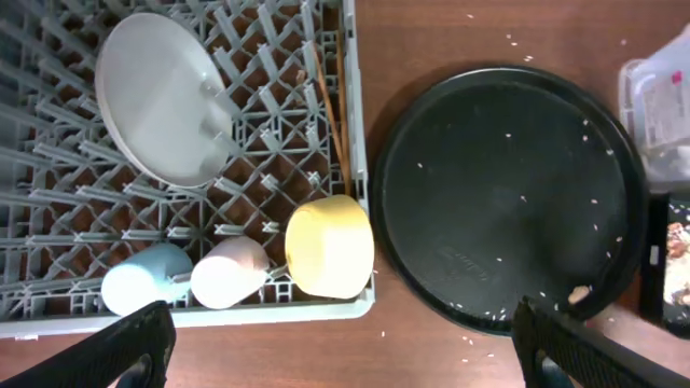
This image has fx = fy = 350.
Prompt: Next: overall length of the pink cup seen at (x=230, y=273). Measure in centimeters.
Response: Somewhere around 9.6 centimeters.

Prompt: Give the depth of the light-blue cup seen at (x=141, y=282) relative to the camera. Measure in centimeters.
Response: Estimated at 36.5 centimeters.

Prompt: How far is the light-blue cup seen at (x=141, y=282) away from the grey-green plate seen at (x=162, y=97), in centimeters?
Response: roughly 20.3 centimeters

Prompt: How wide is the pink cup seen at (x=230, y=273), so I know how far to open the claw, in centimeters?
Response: Maybe 6.5 centimeters.

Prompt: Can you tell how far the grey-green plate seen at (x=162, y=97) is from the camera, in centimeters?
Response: Depth: 39.0 centimeters.

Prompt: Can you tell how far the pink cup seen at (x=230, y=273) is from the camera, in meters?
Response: I'd say 0.369 meters.

